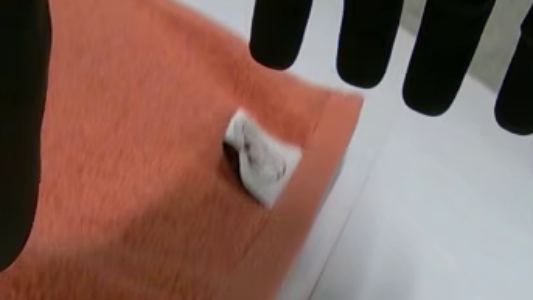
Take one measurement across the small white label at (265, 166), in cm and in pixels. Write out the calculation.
Actual size ≈ 3.2 cm
Edges: (224, 138), (288, 182)
Size in pixels = √((288 - 224)² + (182 - 138)²) = 78 px
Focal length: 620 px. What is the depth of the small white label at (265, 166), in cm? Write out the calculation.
Distance from the camera = focal length × actual size / size in pixels = 620 × 3.2 / 78 = 25.4 cm
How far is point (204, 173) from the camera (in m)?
0.236
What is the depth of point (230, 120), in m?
0.267
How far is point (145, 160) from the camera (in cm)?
22.5
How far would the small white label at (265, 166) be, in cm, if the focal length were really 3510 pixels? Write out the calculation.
Distance from the camera = focal length × actual size / size in pixels = 3510 × 3.2 / 78 = 144.0 cm
